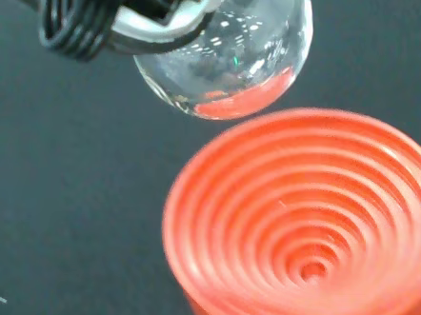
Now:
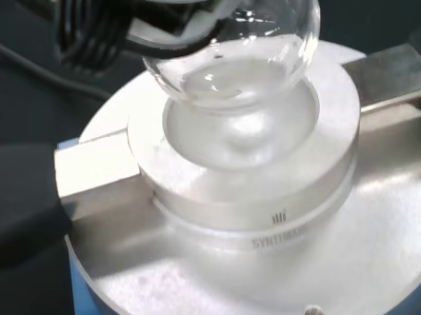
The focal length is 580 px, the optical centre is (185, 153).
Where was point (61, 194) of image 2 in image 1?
out of view
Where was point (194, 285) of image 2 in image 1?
out of view
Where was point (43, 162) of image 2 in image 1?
out of view
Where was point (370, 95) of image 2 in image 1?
out of view
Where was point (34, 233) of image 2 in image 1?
out of view
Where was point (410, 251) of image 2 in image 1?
out of view
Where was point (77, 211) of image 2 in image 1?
out of view
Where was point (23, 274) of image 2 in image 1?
out of view
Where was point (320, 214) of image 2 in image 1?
out of view
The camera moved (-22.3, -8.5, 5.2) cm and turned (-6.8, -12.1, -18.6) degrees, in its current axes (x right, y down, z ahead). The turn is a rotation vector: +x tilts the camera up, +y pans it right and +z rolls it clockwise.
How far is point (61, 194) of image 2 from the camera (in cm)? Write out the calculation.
Same point in image 1: out of view, so can't triangulate
Depth by eye ≈ 19.3 cm
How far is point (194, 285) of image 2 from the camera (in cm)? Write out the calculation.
Same point in image 1: out of view, so can't triangulate
Depth by eye ≈ 19.0 cm
